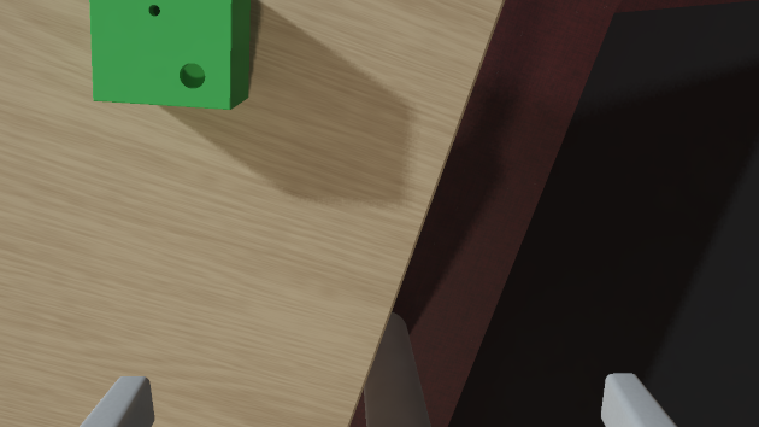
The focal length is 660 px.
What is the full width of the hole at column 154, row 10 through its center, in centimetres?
0.5
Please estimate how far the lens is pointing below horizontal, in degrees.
75
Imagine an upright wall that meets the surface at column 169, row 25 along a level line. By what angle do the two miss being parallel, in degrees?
90
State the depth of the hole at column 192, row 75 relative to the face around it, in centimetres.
0.7
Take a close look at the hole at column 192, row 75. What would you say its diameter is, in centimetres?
1.3
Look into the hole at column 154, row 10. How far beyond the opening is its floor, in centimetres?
0.9
